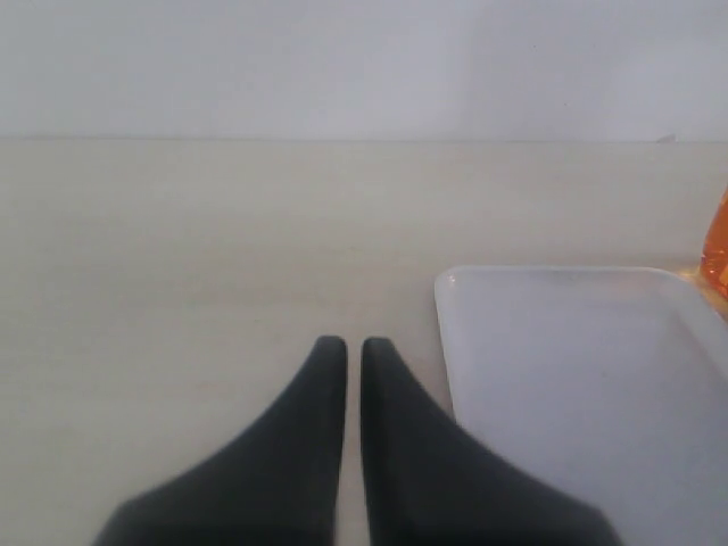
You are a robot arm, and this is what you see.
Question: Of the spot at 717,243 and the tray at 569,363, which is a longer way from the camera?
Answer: It would be the spot at 717,243.

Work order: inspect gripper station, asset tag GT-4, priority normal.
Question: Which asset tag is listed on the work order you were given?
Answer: Asset tag GT-4

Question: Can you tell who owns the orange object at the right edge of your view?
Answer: No, I can't tell who owns it from the photo.

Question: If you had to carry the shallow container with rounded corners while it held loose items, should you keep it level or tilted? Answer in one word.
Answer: Level

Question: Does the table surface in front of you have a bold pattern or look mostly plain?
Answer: The table surface looks mostly plain, in a pale beige tone.

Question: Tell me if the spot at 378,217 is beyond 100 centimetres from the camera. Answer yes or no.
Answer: No

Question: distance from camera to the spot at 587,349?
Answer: It's roughly 37.8 centimetres from the lens.

